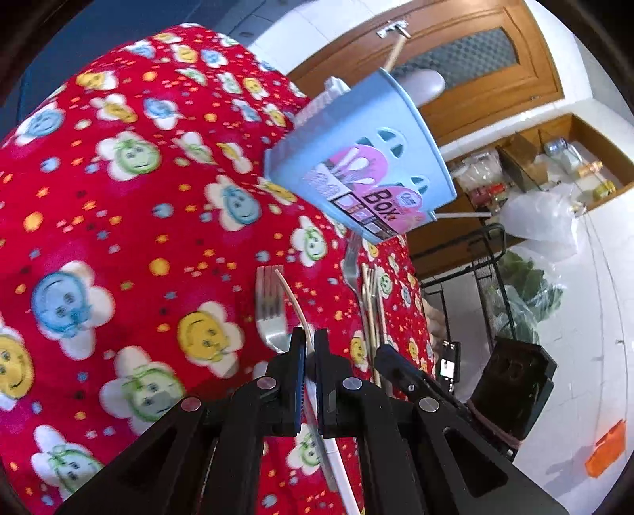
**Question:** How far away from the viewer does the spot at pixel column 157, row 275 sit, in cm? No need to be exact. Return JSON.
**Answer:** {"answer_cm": 10}

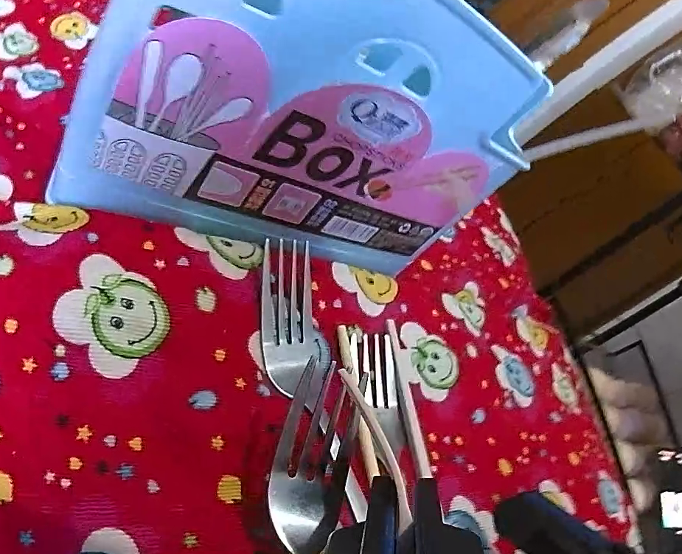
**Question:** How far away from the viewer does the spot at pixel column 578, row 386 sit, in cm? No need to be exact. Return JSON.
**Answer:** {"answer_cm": 32}

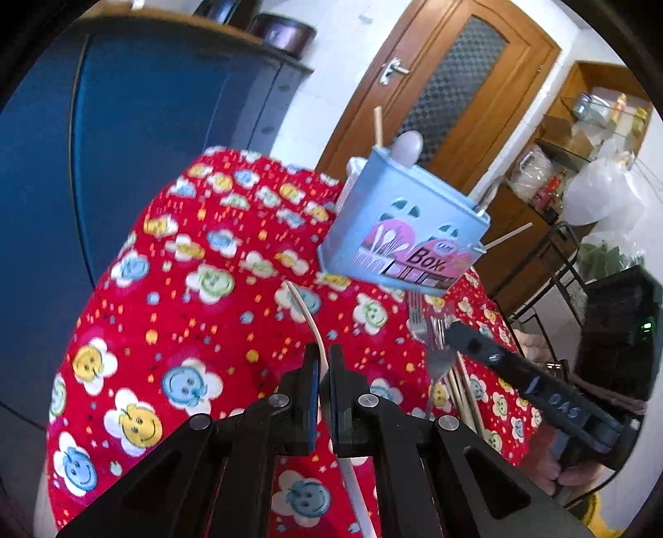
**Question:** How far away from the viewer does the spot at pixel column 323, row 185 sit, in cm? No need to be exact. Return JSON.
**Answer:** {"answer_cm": 42}

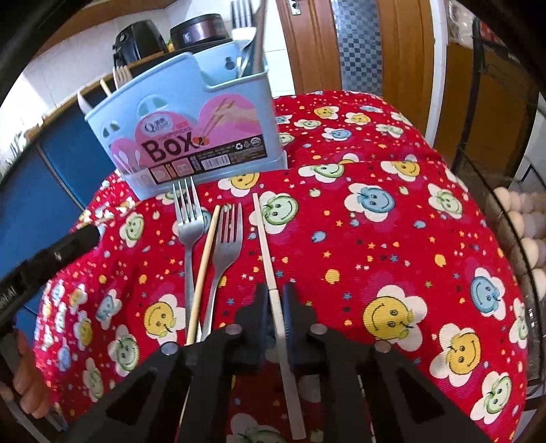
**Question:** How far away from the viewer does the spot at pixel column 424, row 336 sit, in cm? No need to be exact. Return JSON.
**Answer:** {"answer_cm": 8}

